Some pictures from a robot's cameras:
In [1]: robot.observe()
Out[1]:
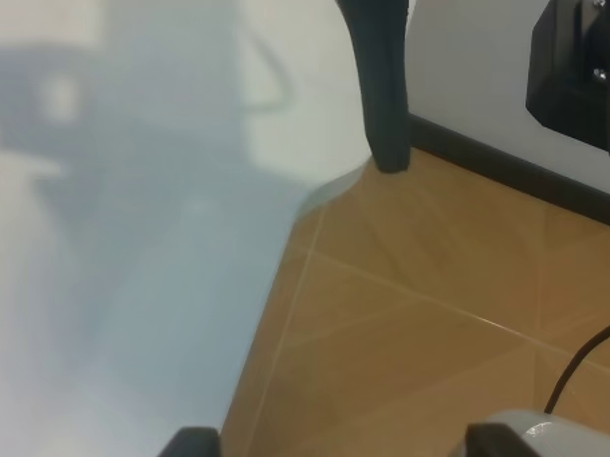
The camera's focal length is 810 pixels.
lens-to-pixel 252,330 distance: 31 cm
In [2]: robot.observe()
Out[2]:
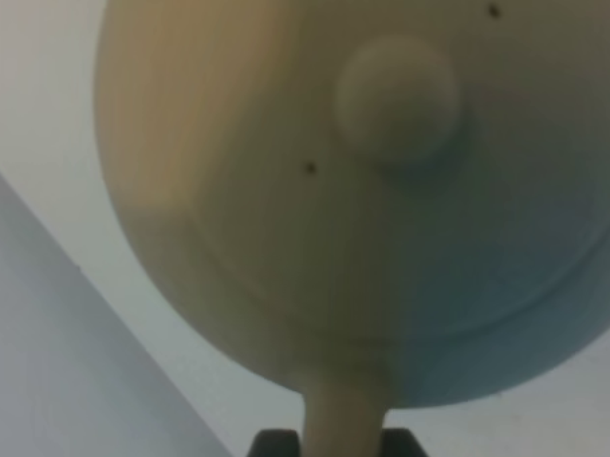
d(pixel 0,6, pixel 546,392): 24 cm
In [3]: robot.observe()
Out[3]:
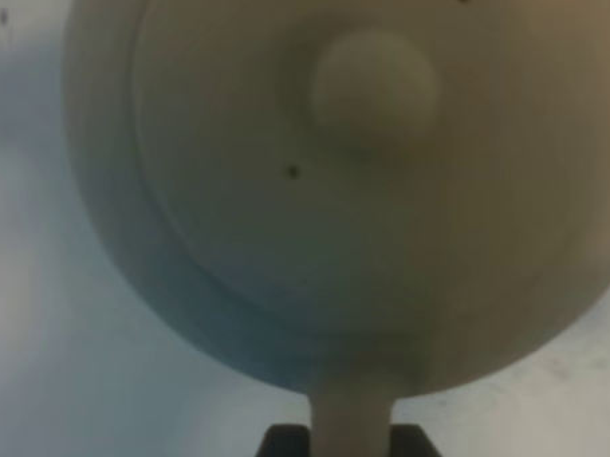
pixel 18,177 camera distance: 23 cm
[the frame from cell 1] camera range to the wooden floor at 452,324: 150 cm
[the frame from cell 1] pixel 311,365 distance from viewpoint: 136 cm
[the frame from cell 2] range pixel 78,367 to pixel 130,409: 3 cm
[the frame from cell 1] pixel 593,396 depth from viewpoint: 151 cm
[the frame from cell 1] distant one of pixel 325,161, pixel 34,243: pixel 325,161
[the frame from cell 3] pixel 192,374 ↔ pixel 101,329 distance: 3 cm
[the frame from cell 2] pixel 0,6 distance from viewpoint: 30 cm
